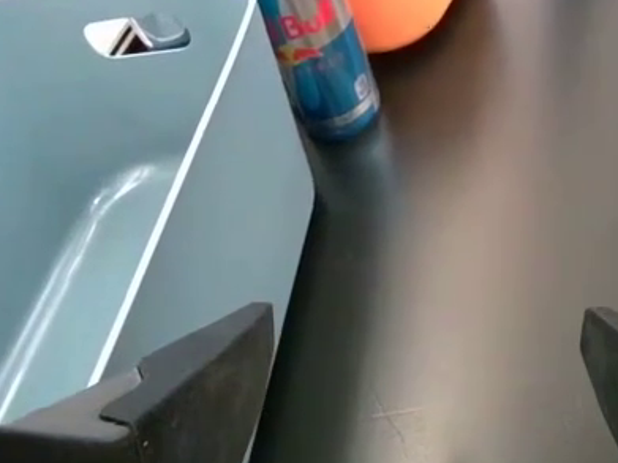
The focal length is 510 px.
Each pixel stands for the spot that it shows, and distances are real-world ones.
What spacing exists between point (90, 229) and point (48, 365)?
95 mm

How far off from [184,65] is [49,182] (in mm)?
120

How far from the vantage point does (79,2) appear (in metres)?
0.280

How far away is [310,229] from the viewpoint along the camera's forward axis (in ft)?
0.983

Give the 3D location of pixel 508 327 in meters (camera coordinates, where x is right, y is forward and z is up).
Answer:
(0.090, 0.219, -0.043)

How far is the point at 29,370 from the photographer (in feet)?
0.991

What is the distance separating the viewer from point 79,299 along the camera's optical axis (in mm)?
326

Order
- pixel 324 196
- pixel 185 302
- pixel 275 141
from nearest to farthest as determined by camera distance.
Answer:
pixel 185 302 → pixel 275 141 → pixel 324 196

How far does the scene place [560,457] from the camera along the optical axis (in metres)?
0.181

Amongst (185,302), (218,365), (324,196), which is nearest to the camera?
(218,365)

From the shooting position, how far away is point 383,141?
0.321m

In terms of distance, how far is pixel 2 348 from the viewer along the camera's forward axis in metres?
0.304

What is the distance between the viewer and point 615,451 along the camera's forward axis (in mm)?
176

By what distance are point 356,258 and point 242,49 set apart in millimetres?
124

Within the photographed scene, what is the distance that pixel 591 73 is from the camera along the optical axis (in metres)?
0.298

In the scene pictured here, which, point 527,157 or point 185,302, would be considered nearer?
point 185,302

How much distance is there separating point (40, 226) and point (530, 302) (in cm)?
28.7

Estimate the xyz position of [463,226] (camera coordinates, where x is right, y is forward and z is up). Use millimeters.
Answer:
(82, 261, 3)

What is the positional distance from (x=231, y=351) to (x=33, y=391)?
0.253 m

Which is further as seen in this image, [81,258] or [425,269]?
[81,258]

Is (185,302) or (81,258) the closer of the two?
(185,302)

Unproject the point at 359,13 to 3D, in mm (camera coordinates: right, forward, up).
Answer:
(33, 327, 139)

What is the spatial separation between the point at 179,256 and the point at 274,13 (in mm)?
148
